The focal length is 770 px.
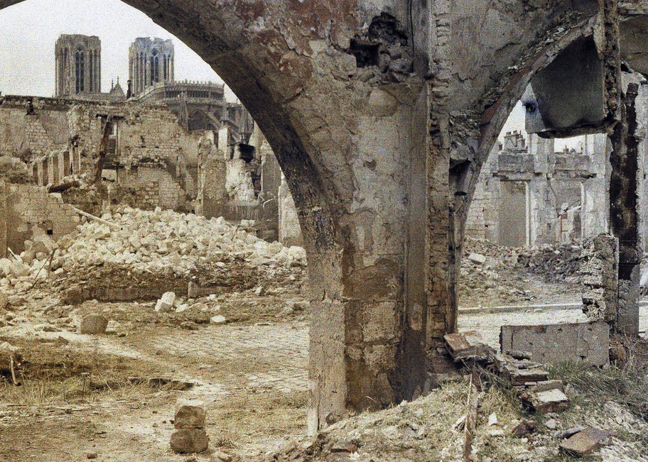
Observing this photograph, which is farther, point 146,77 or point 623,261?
point 146,77

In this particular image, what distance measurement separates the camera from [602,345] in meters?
6.82

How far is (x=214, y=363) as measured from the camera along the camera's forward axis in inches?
368

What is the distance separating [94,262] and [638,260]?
9.86 metres

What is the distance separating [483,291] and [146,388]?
9.92 m

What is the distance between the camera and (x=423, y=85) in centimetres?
548

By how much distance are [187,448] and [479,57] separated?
358 cm

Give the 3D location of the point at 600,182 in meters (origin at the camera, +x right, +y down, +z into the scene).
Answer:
(9.49, -1.66, 26.20)

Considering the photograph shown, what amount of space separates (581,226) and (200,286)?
1828 cm

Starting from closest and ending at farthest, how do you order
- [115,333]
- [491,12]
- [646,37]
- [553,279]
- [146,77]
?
1. [491,12]
2. [646,37]
3. [115,333]
4. [553,279]
5. [146,77]

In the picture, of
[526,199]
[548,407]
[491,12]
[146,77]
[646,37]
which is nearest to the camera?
[548,407]

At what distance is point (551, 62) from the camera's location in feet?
19.9

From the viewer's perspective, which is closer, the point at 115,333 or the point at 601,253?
the point at 601,253

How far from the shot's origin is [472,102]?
583cm

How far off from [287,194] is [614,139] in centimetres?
1129

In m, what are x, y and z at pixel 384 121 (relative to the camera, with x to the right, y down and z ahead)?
(0.44, -0.79, 5.54)

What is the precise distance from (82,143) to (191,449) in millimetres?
17356

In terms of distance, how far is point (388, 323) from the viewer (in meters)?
5.55

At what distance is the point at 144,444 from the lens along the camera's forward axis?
5682mm

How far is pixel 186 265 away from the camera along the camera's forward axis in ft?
48.0

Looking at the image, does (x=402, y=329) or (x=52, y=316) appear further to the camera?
(x=52, y=316)

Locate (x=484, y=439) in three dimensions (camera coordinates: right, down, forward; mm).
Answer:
(907, 1180, 4381)

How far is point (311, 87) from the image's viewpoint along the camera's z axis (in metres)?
5.30
